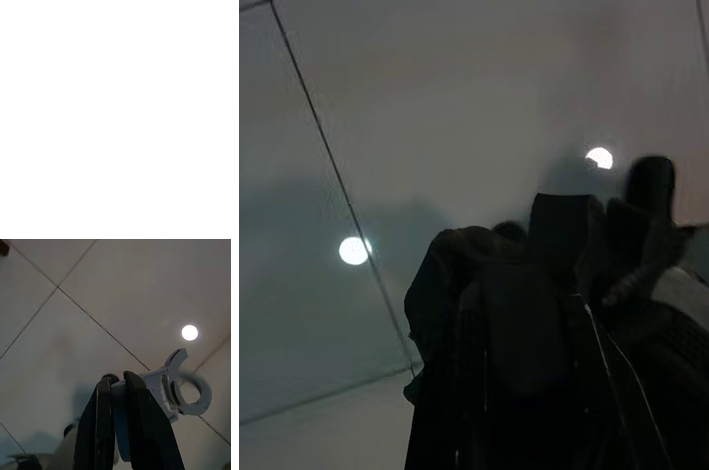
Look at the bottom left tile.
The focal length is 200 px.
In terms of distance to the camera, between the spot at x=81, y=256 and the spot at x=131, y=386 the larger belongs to the spot at x=81, y=256.
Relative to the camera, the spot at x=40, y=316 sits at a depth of 67 cm.
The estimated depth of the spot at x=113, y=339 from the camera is 64 cm.
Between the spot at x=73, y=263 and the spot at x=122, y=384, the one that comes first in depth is the spot at x=122, y=384.
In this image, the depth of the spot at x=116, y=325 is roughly 64 cm.
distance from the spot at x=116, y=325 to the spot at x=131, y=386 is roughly 55 cm
